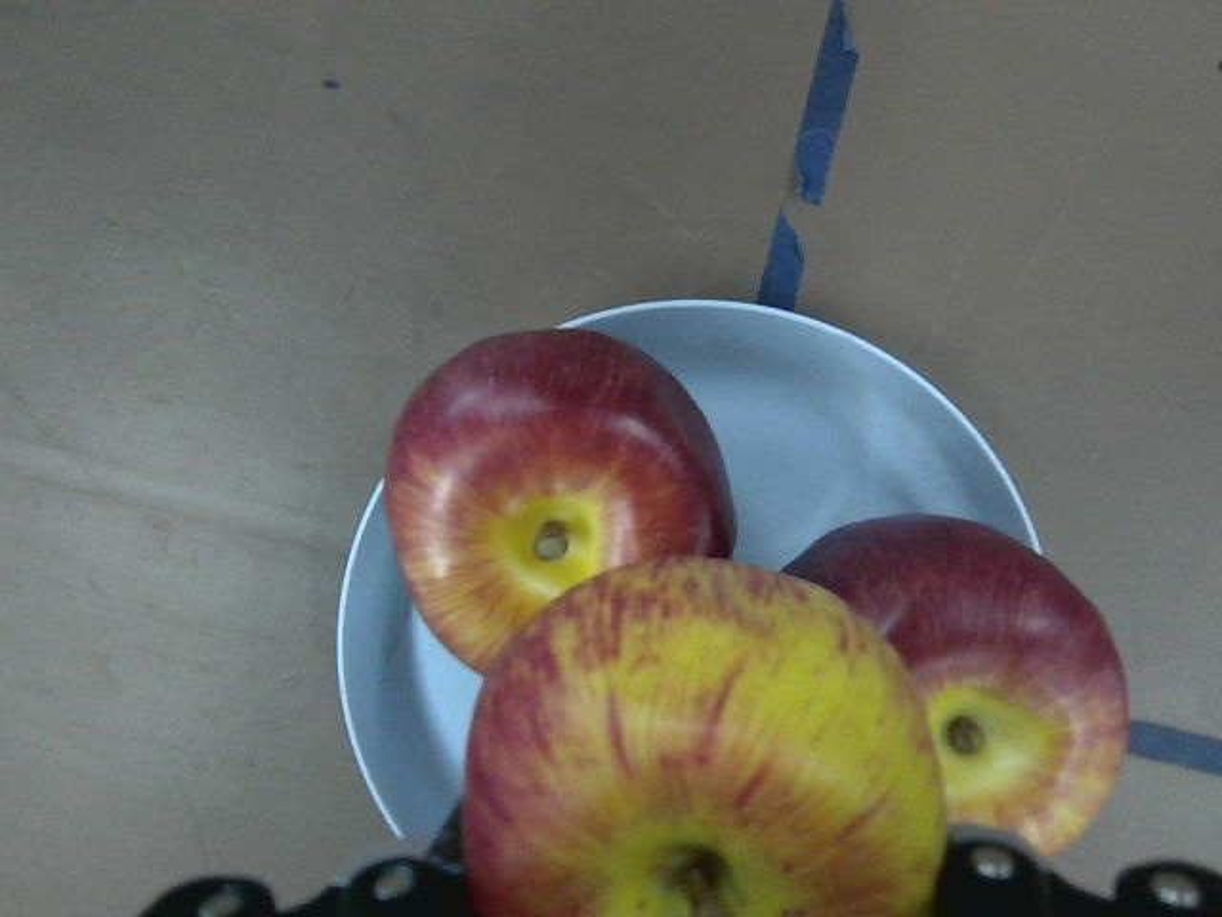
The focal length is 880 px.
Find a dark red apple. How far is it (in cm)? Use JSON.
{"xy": [554, 459], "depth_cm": 17.0}
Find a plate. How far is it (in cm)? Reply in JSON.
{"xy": [833, 434], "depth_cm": 23.1}
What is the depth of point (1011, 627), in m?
0.175
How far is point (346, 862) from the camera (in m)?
0.262
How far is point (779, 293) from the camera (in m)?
0.233
